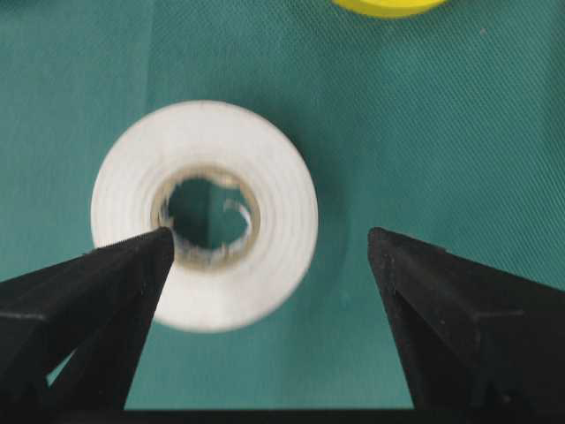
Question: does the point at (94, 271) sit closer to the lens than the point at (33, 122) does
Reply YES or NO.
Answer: YES

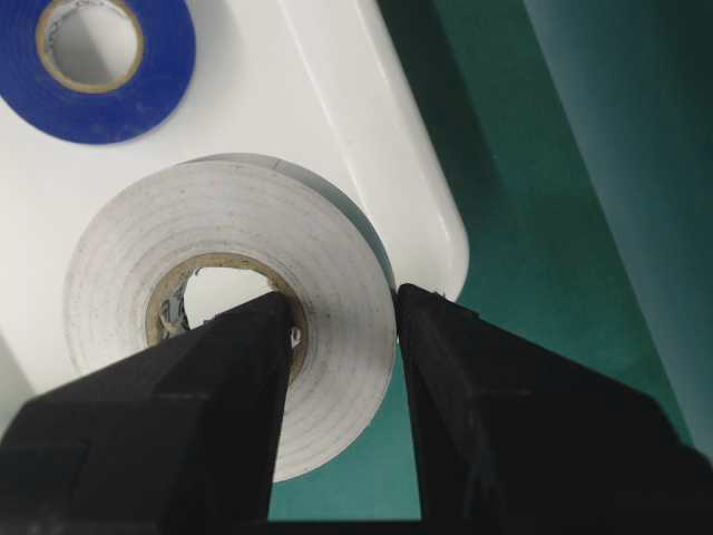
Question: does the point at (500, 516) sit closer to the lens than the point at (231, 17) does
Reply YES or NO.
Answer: YES

